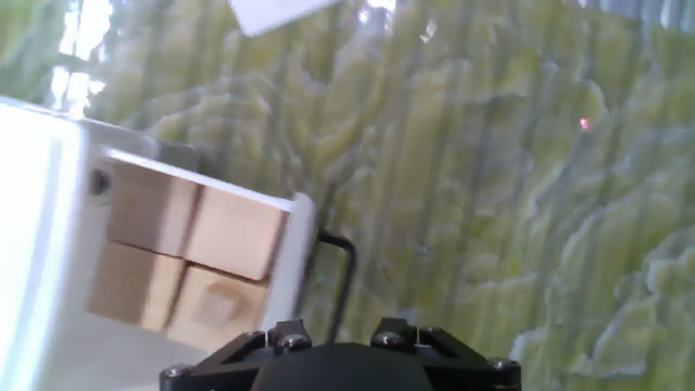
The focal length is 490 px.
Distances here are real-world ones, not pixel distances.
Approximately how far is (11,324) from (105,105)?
0.828 feet

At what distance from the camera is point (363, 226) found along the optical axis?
1.519 ft

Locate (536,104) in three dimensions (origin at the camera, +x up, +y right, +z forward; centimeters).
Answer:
(8.1, 17.4, 46.0)

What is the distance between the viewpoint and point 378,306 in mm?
465

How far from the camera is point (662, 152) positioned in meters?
0.46

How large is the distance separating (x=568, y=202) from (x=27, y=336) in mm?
432

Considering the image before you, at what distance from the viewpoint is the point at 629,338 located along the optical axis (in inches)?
18.36

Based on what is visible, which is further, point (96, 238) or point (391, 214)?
point (391, 214)

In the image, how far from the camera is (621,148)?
1.514ft

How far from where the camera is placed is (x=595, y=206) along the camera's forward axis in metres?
0.46

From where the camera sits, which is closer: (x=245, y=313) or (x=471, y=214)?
(x=245, y=313)

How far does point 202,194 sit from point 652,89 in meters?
0.42

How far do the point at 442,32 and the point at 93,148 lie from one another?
12.55 inches

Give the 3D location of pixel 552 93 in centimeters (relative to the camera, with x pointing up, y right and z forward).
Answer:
(9.1, 18.8, 46.0)

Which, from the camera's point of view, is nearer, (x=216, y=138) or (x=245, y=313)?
(x=245, y=313)

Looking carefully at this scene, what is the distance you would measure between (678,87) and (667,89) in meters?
0.01

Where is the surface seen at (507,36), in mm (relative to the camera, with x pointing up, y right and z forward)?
(144, 146, 459)

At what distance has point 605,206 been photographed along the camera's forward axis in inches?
18.22

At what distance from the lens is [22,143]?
0.866ft

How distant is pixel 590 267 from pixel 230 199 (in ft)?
1.14

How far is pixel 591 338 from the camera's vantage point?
46.6 centimetres
